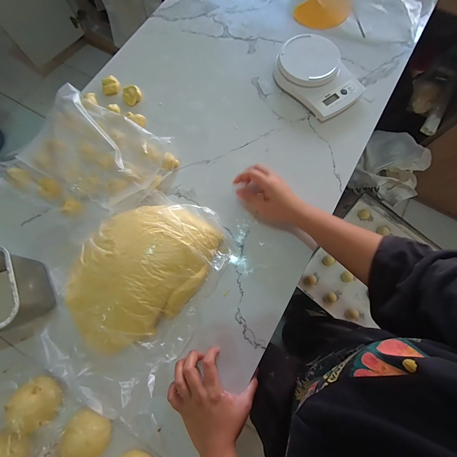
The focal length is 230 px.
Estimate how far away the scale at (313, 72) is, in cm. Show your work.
Endpoints: (284, 42), (348, 107)
Actual span ≈ 19.3 cm
Apparent span = √((348 - 284)² + (107 - 42)²) = 91 px
Depth = focal length × actual span / apparent span = 230 × 19.3 / 91 = 48.8 cm
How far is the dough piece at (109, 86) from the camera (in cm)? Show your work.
Endpoints: (110, 75), (110, 95)
Actual span ≈ 4.4 cm
Apparent span = 95 - 75 = 20 px
Depth = focal length × actual span / apparent span = 230 × 4.4 / 20 = 50.6 cm
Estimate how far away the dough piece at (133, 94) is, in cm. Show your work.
Endpoints: (132, 84), (132, 106)
Actual span ≈ 4.7 cm
Apparent span = 106 - 84 = 22 px
Depth = focal length × actual span / apparent span = 230 × 4.7 / 22 = 49.1 cm
